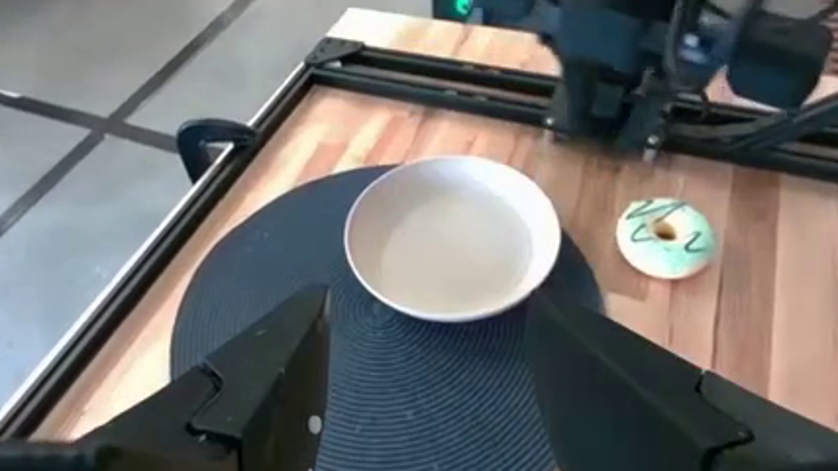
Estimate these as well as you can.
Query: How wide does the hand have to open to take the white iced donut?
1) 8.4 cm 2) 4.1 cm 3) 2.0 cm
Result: 1)
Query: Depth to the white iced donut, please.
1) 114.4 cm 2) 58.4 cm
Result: 2)
